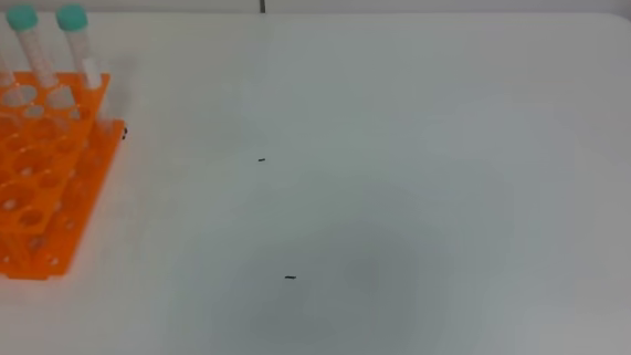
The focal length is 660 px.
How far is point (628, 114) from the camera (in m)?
0.56
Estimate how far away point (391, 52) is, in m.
0.64
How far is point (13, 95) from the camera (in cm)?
52.1
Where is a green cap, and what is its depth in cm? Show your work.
Position in the image: (22, 19)
Edges: (8, 22), (35, 13)
Span in pixels = √((35 - 8)² + (22 - 13)²) = 28 px
True span ≈ 2.0 cm
Distance from the camera = focal length × true span / span in pixels = 660 × 2.0 / 28 = 47.1 cm
